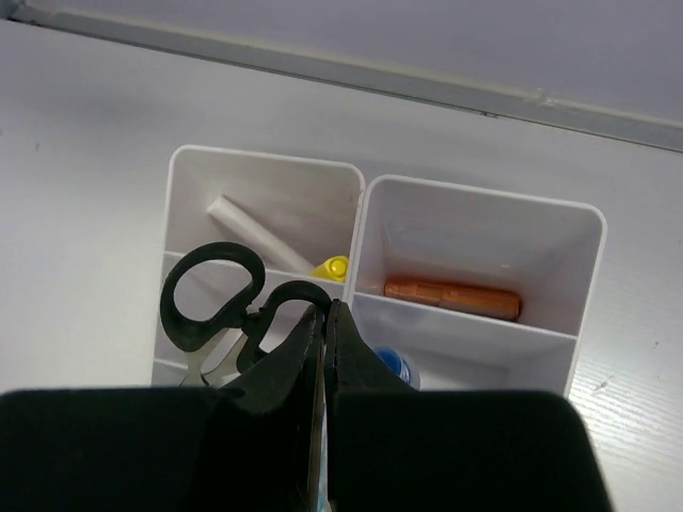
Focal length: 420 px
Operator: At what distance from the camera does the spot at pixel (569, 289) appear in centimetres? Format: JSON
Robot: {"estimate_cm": 18.2}
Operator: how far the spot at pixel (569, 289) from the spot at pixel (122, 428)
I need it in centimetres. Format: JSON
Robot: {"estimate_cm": 18.9}
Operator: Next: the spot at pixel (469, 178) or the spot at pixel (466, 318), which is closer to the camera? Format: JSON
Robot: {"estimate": "spot at pixel (466, 318)"}
